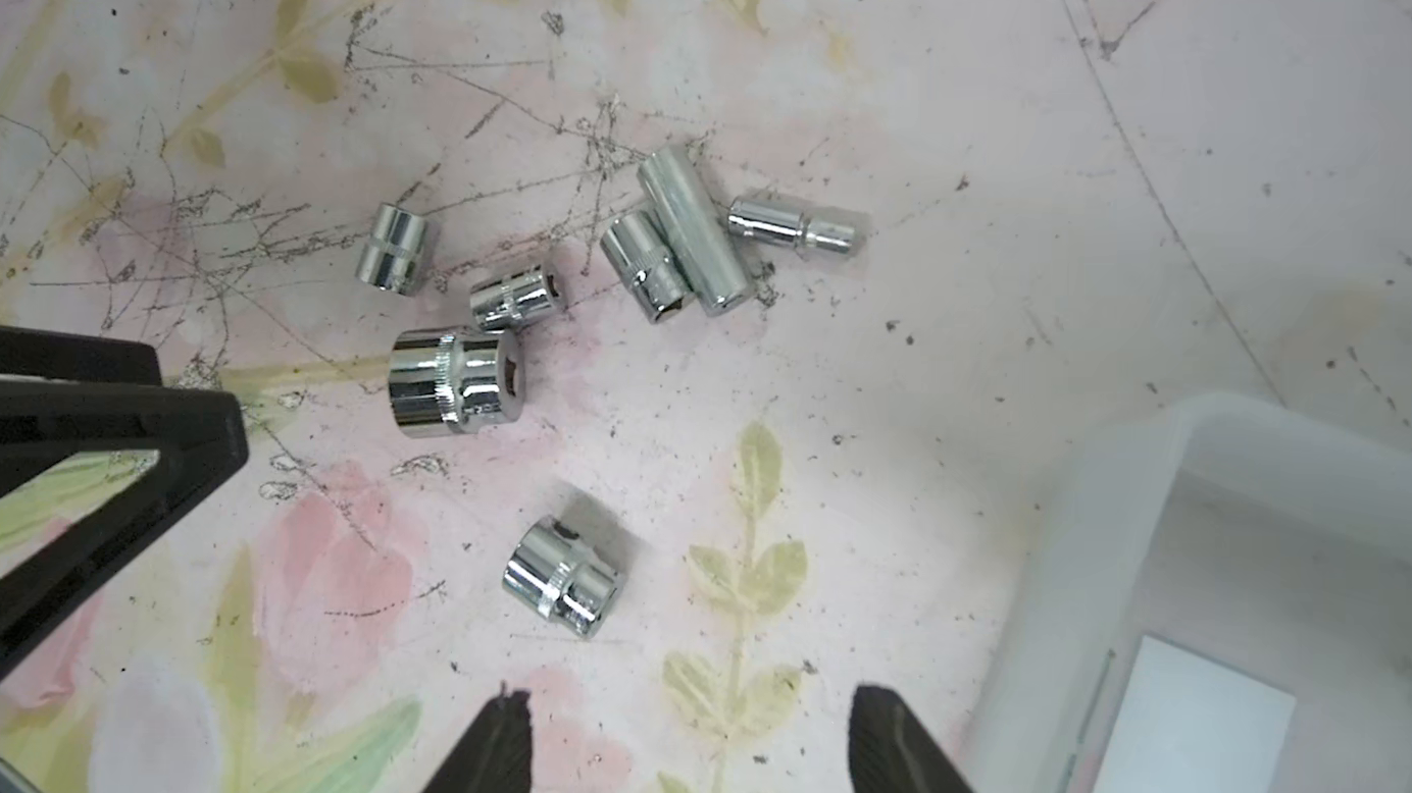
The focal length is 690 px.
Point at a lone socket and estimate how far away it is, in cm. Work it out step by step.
Position in the image: (563, 578)
Opposite edges: (517, 544), (607, 610)
Size in the image = √((607 − 517)² + (610 − 544)²) = 112 px
Actual size ≈ 3.1 cm
Distance = focal length × actual size / size in the image = 690 × 3.1 / 112 = 19.1 cm
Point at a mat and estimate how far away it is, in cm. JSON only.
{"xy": [1092, 58], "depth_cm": 19.4}
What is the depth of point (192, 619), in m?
0.25
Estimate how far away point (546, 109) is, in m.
0.23
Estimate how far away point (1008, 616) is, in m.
0.19
